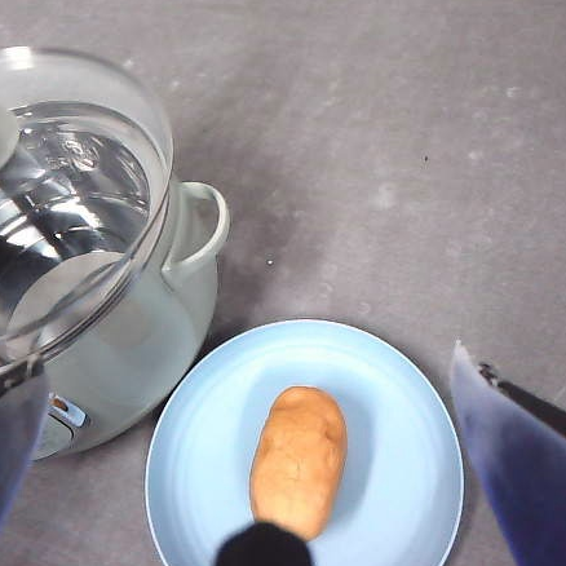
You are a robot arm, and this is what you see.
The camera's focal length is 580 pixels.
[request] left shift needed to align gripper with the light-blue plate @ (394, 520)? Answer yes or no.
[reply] No
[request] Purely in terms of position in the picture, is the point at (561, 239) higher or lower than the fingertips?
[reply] In the picture, the point at (561, 239) appears higher than the fingertips.
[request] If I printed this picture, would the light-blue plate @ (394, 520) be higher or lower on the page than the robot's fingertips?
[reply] In the picture, the light-blue plate @ (394, 520) appears lower than the robot's fingertips.
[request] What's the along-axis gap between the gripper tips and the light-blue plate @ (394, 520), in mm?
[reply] Close to 159 mm.
